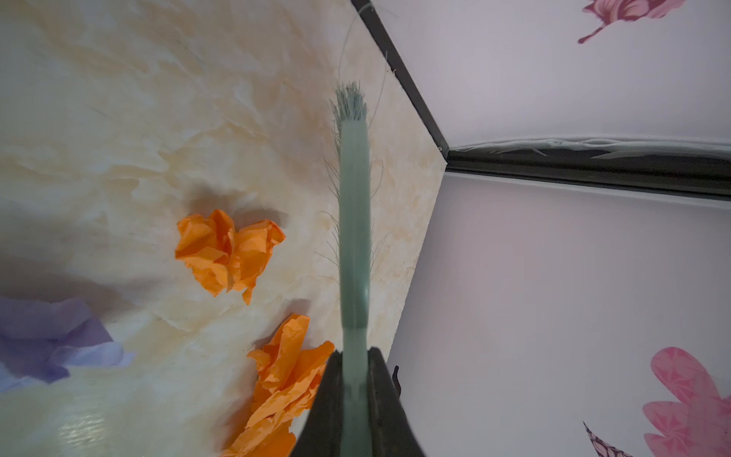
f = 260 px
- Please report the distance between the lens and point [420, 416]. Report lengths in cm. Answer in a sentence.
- The depth of point [420, 416] is 42.2 cm.
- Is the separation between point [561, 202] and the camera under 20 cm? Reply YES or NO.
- NO.
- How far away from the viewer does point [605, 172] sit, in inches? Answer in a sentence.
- From the lens, point [605, 172] is about 13.8 in away.
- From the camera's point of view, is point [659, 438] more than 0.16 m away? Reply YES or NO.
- YES.
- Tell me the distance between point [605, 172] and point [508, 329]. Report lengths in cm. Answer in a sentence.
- The Euclidean distance from point [605, 172] to point [508, 329] measures 24.5 cm.
